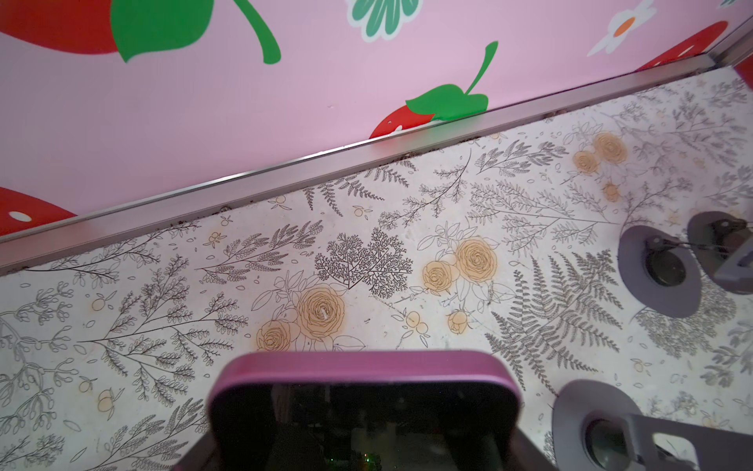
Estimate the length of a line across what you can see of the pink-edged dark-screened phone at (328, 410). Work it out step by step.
Actual size ≈ 7.2 cm
Edges: (208, 410), (518, 410)
Size in the image = 518 − 208 = 310 px
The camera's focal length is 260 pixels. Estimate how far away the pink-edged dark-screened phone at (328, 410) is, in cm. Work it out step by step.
Distance from the camera = focal length × actual size / size in the image = 260 × 7.2 / 310 = 6.0 cm
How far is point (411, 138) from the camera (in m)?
0.290
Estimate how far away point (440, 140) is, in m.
0.287
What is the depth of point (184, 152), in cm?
22.3
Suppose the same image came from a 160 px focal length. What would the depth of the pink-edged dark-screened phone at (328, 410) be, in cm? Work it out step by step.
Distance from the camera = focal length × actual size / size in the image = 160 × 7.2 / 310 = 3.7 cm
